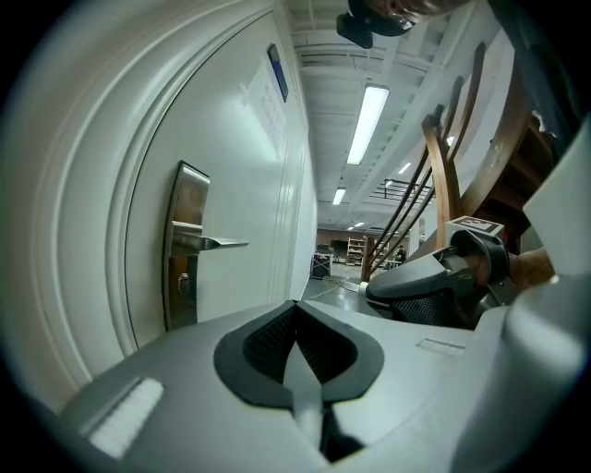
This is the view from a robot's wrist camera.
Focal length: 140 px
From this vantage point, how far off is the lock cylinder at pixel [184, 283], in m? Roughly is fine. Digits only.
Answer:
0.20
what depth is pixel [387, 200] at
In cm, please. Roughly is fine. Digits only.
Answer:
375
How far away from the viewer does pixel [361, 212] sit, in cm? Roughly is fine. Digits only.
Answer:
380
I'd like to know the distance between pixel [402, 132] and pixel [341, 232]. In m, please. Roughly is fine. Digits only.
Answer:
3.48
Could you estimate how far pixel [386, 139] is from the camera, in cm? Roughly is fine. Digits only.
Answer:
149
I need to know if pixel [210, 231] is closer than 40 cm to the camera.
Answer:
Yes.
